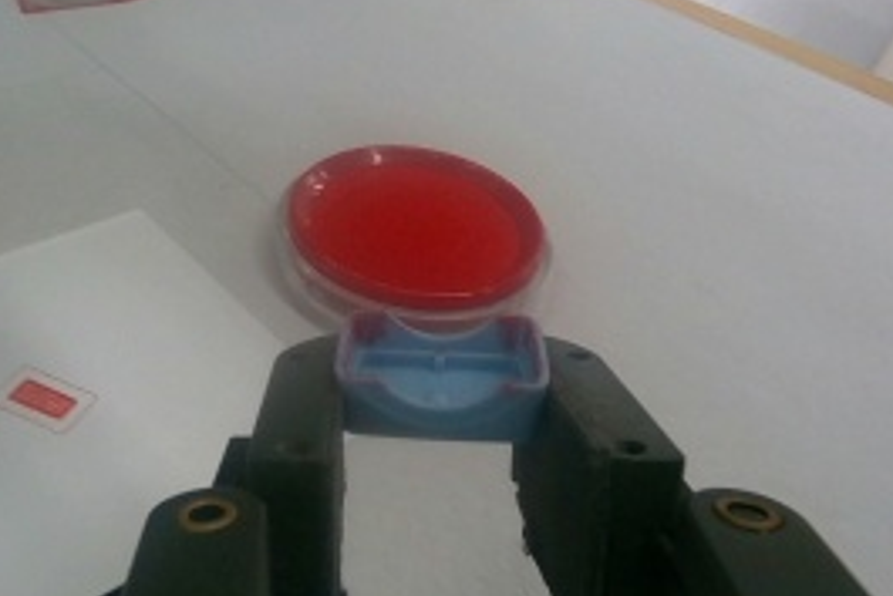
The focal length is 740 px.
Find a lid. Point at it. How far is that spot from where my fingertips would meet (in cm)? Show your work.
Where the fingertips would meet: at (423, 398), depth ≈ 11.2 cm
Lid: at (412, 230), depth ≈ 21.2 cm
Ahead = object depth − fingertip depth = 21.2 − 11.2 = 10.0 cm
Right of the fingertips ≈ 0.5 cm
Down from the fingertips ≈ -4.3 cm
Distance = √(ahead² + right² + down²) = √(10.0² + 0.5² + (-4.3)²) = 10.9 cm
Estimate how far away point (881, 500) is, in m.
0.178
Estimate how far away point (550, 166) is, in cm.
27.1
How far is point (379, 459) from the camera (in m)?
0.170
